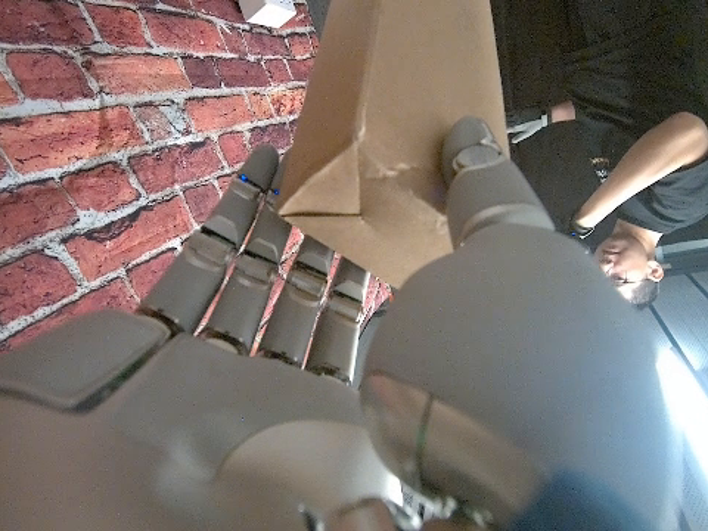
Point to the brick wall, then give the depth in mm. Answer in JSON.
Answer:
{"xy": [22, 164], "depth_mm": 361}

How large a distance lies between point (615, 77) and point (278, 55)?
33.80 inches

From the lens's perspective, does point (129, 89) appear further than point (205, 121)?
No

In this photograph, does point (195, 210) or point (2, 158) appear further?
point (195, 210)

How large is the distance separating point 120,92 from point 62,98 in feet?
0.266

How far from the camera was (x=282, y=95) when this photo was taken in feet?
2.838

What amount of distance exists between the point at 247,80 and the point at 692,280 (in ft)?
8.088

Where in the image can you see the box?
(393,134)

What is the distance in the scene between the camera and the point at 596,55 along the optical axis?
917 millimetres

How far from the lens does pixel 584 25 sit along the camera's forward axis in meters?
0.909

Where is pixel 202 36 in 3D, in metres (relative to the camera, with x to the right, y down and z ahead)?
(-0.308, -0.427, 0.647)

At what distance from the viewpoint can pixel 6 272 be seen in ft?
1.070

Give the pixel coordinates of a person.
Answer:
(626, 164)

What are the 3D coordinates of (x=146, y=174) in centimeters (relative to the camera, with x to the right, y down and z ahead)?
(-32.3, -13.0, 48.2)

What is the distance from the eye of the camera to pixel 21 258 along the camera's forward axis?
0.339m

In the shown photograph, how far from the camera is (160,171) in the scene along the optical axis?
50.3 centimetres

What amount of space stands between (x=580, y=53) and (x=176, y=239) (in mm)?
1081

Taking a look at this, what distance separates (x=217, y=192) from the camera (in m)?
0.602

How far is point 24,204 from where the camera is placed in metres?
0.355

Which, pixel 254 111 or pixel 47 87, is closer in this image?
pixel 47 87
